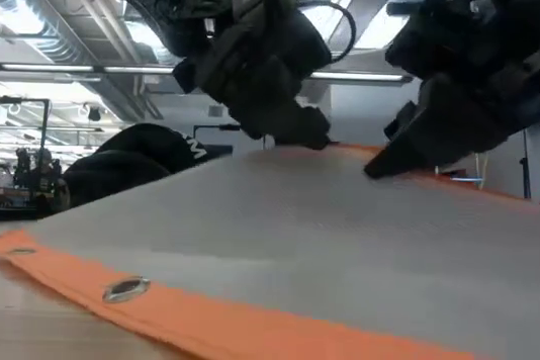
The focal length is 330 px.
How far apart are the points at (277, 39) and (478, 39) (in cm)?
16.3
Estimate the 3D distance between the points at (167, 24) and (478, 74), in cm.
28.4
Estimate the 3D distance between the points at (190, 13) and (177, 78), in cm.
7.0
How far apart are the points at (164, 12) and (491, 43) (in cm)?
28.9
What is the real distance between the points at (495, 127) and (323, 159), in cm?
12.5
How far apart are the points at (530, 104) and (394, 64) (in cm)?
9.8
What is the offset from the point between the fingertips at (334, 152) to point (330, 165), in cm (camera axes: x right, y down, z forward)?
0.5, 1.0, 2.8
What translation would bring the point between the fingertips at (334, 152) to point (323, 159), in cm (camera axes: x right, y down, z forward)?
0.0, 0.4, 3.1
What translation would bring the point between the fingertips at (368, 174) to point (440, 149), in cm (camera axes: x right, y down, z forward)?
4.2, -1.7, -1.8
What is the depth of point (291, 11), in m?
0.360
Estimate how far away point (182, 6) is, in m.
0.348
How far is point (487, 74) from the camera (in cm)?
20.7
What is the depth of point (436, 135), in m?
0.230
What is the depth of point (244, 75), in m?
0.266
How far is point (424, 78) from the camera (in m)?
0.276
